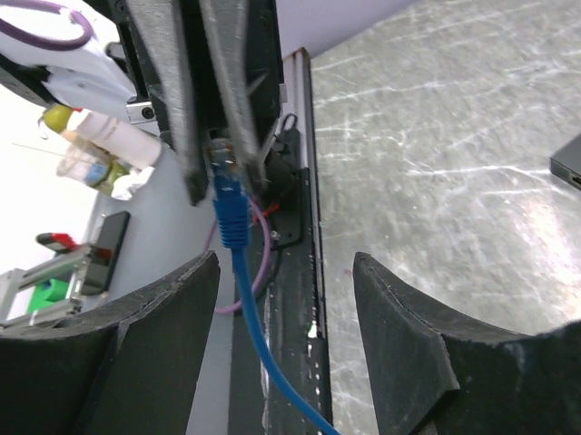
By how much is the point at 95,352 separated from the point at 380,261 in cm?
35.1

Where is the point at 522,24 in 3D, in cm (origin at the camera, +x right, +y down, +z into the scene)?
(27.0, -22.9, 42.4)

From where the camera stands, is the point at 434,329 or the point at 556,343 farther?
the point at 434,329

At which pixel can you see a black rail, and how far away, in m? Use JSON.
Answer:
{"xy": [295, 300], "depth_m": 0.423}

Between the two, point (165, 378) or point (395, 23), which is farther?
point (395, 23)

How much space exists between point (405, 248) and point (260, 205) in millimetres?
216

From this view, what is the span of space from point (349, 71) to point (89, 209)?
28.58 inches

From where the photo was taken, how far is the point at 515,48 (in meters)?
0.415

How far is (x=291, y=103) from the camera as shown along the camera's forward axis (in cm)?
60.0

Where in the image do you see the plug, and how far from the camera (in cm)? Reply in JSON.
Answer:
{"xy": [229, 200], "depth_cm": 12.9}

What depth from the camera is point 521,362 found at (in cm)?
4.3

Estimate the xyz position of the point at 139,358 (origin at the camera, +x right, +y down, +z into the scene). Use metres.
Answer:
(-0.035, 0.031, 0.078)

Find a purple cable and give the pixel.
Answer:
(60, 43)

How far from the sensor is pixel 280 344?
407 mm

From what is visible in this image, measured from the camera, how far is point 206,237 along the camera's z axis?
563mm

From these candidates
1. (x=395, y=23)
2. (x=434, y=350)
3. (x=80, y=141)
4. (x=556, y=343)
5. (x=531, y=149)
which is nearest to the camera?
(x=556, y=343)

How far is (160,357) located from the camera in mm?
89

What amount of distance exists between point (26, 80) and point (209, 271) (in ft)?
1.321

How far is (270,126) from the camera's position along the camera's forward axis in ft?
0.532

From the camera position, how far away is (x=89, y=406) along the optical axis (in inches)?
2.51
